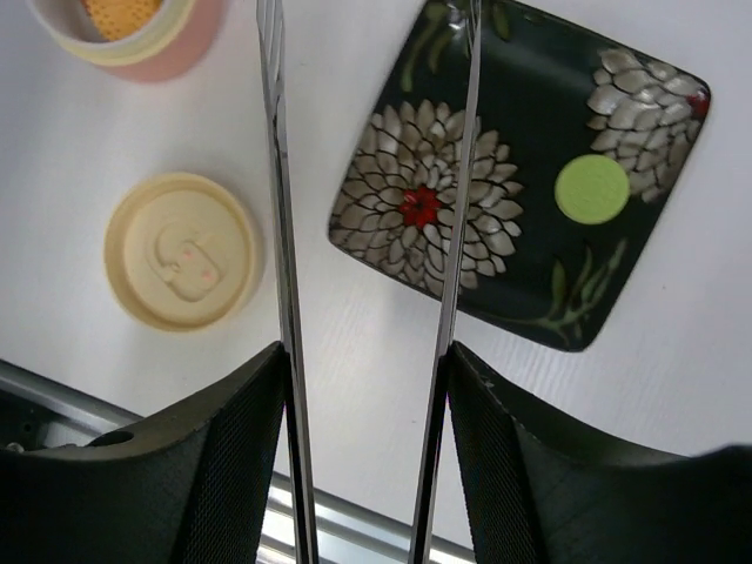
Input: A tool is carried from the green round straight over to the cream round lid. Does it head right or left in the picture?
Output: left
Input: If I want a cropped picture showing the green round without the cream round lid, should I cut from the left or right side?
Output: left
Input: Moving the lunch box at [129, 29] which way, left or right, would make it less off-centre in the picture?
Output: right
